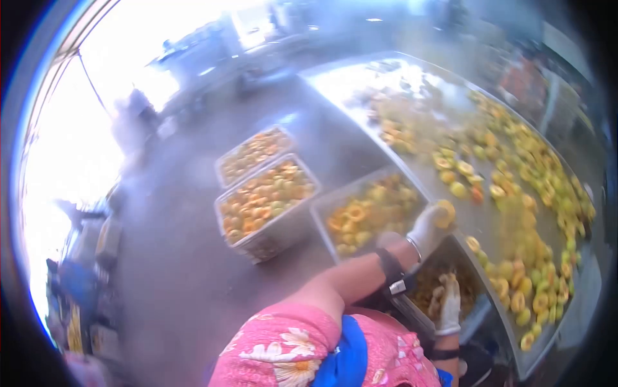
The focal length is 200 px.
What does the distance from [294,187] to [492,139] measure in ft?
3.292

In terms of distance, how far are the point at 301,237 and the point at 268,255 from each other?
207mm

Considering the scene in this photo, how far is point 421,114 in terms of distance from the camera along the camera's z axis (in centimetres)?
78.7

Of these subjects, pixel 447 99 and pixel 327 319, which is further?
pixel 447 99

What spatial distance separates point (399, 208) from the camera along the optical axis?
741 mm

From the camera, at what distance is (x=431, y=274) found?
25.78 inches

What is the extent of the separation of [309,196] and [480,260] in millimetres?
735

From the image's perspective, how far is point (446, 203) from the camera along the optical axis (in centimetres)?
38.7

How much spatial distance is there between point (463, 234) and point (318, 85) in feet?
4.574

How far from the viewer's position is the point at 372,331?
0.789 feet

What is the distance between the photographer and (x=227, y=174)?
108.0 cm

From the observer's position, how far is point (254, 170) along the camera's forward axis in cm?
107.1

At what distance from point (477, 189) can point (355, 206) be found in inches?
19.19

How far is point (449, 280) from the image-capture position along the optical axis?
0.376m

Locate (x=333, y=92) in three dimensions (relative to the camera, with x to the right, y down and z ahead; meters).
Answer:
(0.103, -0.695, 1.173)

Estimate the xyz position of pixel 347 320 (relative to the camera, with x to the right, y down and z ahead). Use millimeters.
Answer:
(48, 197, 272)

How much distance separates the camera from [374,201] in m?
0.774

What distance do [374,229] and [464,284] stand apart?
0.505 metres

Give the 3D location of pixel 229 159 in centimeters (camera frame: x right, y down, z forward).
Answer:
(-55.9, -24.9, 115.8)
